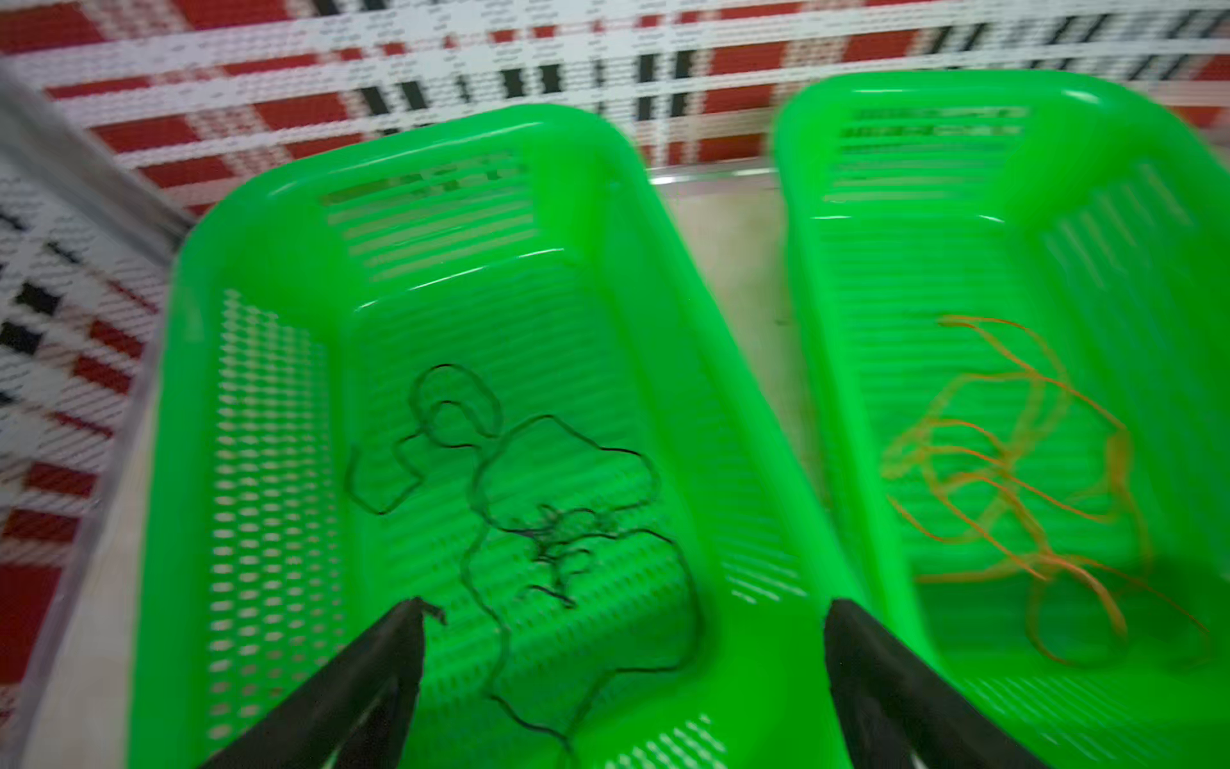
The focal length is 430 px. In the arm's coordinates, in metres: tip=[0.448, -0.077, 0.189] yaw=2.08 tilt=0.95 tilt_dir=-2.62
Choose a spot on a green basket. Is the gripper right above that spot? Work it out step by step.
Green basket: pixel (446, 286)
Spot straight below the gripper: (627, 623)
Offset right in the image ≈ -0.140 m
Offset up in the image ≈ 0.218 m
Image right, in the arm's axes = (cos(yaw), sin(yaw)) = (cos(2.08), sin(2.08)) = (-0.487, 0.873)
Image up, in the arm's axes = (-sin(yaw), cos(yaw)) = (-0.873, -0.487)
Move = offset right · image right + offset up · image up = -0.140 · (-0.487, 0.873) + 0.218 · (-0.873, -0.487) = (-0.122, -0.228) m
Goal = tip + move = (0.448, -0.077) + (-0.122, -0.228) = (0.326, -0.305) m
Distance to move = √((-0.122)² + (-0.228)²) = 0.259 m
Lined up (within 0.02 m)? 0.259 ≥ 0.02, so no
